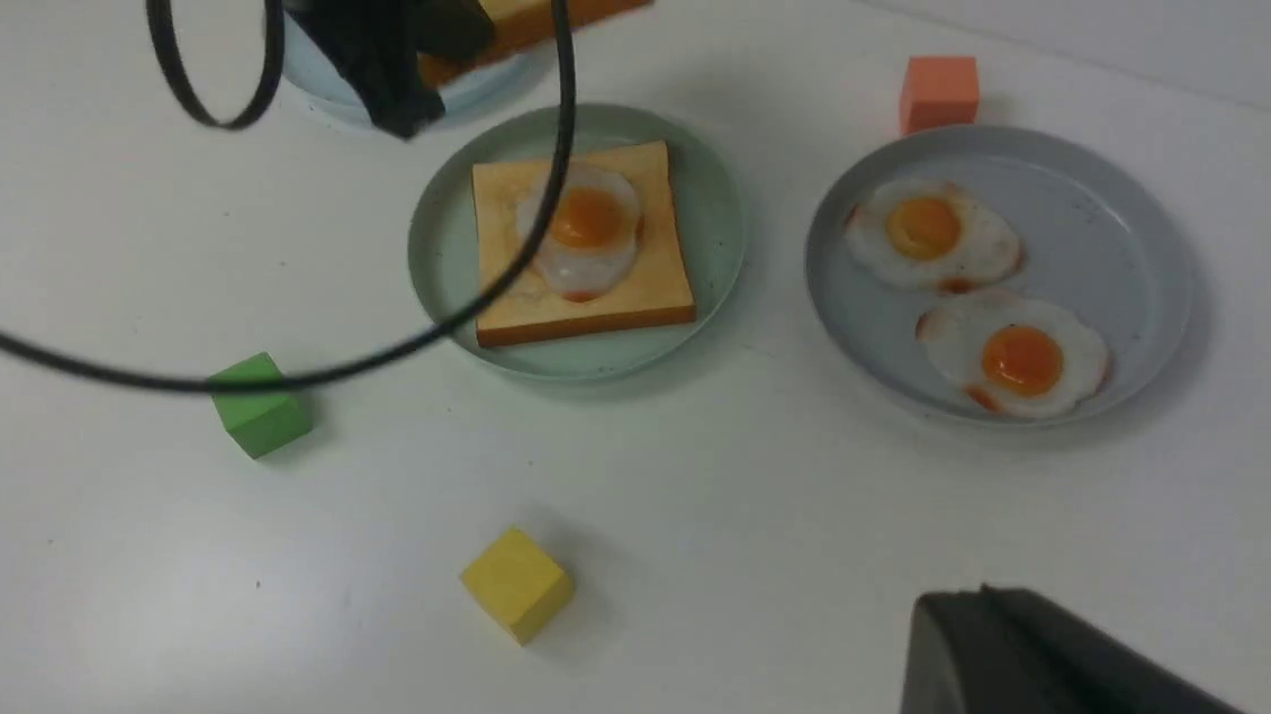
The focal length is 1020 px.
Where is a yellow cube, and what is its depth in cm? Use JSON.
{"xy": [519, 583], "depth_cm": 45.6}
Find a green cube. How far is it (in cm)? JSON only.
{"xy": [263, 417], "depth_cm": 51.3}
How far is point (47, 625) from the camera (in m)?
0.506
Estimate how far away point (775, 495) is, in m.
0.499
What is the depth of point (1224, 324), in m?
0.517
